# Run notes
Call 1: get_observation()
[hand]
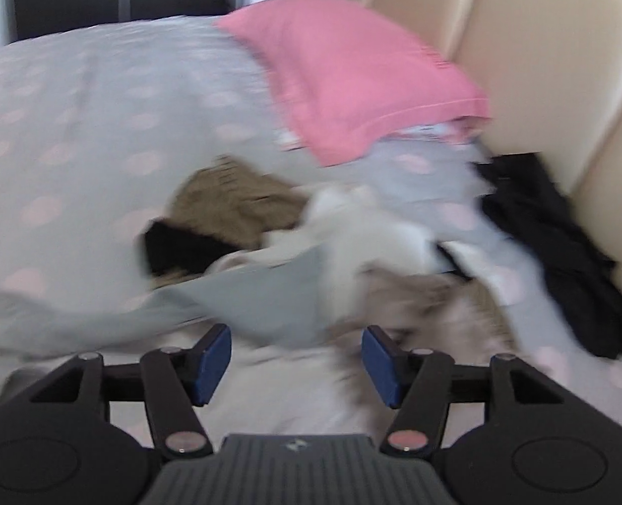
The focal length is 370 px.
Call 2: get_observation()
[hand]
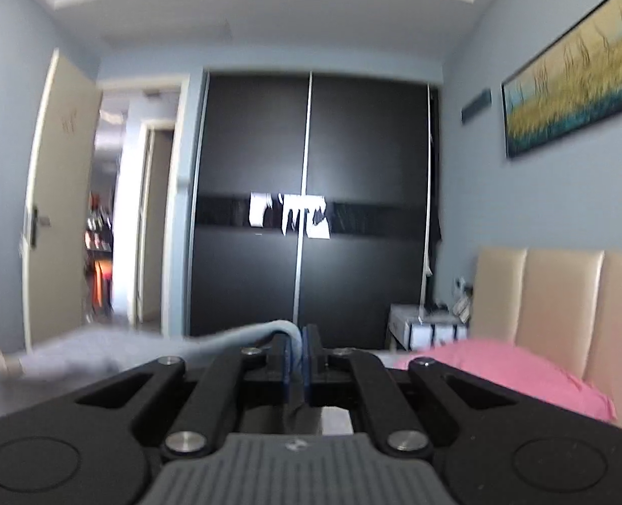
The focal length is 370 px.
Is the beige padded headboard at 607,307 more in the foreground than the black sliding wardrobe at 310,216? Yes
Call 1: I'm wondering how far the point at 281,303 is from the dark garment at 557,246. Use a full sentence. The distance of the dark garment at 557,246 from the point at 281,303 is about 48.4 cm.
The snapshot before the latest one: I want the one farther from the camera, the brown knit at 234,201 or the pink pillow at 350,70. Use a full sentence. Of the brown knit at 234,201 and the pink pillow at 350,70, the camera is farther from the pink pillow.
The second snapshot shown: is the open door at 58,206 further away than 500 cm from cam No
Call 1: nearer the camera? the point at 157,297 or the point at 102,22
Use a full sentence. Checking the point at 157,297 against the point at 102,22, the one with less depth is the point at 157,297.
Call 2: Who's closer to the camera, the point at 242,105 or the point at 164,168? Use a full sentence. Of the point at 242,105 and the point at 164,168, the one in front from the camera's view is the point at 242,105.
